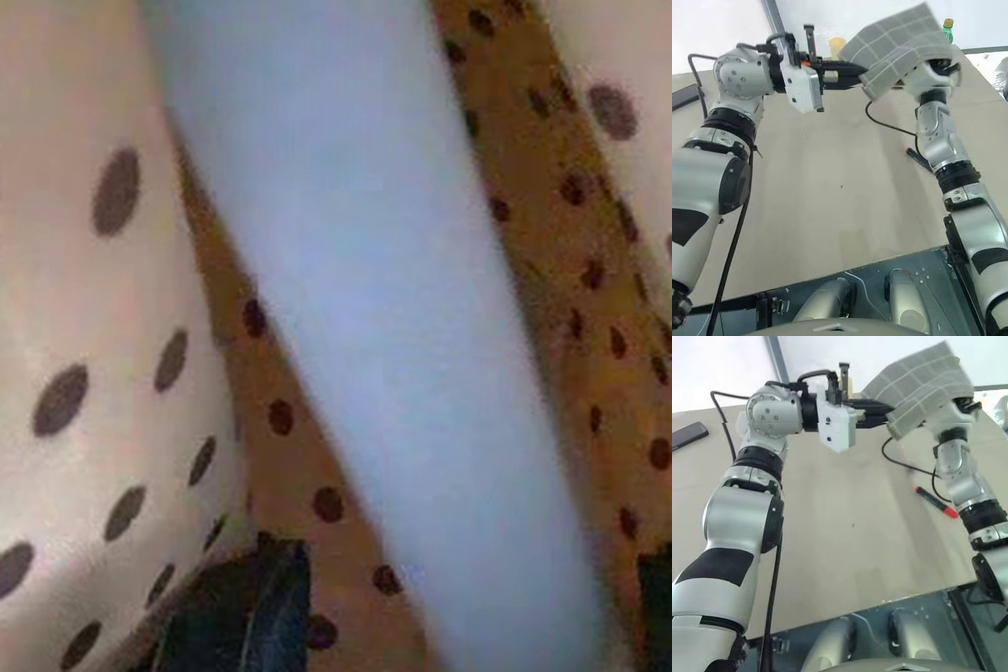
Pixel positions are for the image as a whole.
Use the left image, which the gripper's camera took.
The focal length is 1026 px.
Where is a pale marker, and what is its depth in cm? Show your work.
Pixel: (355, 248)
Edges: (261, 303), (496, 233)
Size in the image = √((496 − 261)² + (303 − 233)²) = 245 px
Real size ≈ 1.7 cm
Depth = focal length × real size ÷ size in the image = 1026 × 1.7 ÷ 245 = 7.1 cm
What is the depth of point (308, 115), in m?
0.06
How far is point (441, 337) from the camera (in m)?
0.07
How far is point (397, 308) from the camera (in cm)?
7.2
